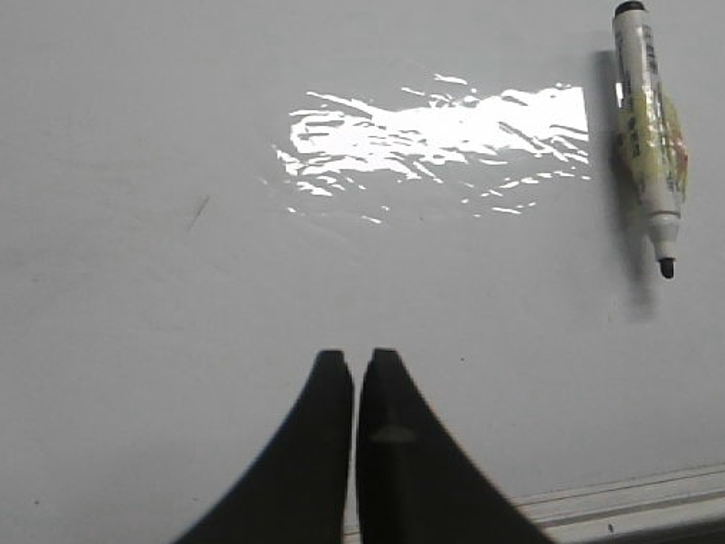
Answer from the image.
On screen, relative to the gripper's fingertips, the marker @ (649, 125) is higher.
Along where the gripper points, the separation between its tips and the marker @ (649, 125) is 18.8 cm.
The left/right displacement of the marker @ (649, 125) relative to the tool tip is 12.5 cm to the right.
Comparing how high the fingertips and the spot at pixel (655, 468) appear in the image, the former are higher.
